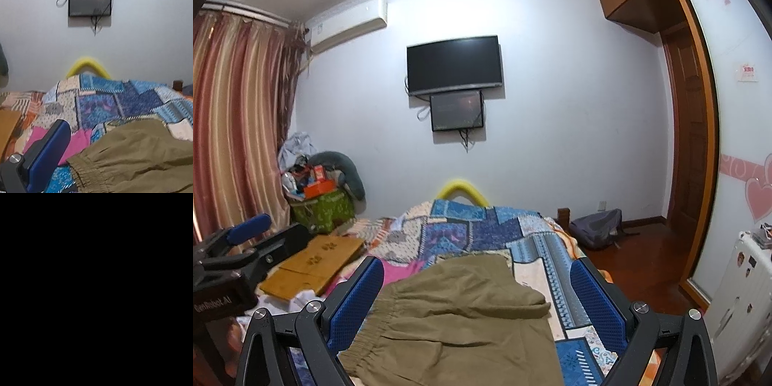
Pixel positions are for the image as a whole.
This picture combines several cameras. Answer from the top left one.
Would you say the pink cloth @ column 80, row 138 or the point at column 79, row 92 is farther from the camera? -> the point at column 79, row 92
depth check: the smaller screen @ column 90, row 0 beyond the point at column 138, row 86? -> yes
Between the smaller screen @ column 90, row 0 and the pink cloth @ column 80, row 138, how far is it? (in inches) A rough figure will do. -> 50 inches
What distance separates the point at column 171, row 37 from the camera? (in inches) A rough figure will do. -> 65 inches
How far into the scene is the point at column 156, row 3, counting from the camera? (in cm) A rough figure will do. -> 151 centimeters
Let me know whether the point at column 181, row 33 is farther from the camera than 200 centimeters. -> no
